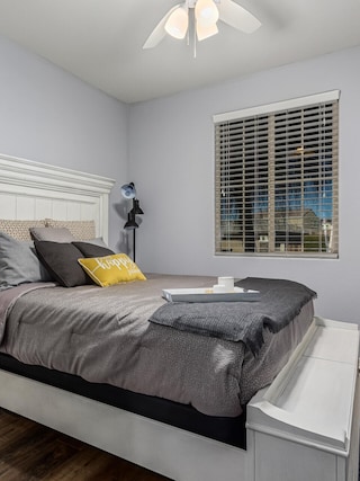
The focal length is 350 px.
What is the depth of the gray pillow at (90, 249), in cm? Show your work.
Edge pixels: (73, 245), (114, 253)
Physical size ≈ 32.3 cm
Apparent size = √((114 − 73)² + (253 − 245)²) = 42 px
Distance = focal length × physical size ÷ apparent size = 350 × 32.3 ÷ 42 = 269.2 cm
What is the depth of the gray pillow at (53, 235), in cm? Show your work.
Edge pixels: (30, 234), (74, 236)
Physical size ≈ 33.7 cm
Apparent size = √((74 − 30)² + (236 − 234)²) = 44 px
Distance = focal length × physical size ÷ apparent size = 350 × 33.7 ÷ 44 = 268.1 cm
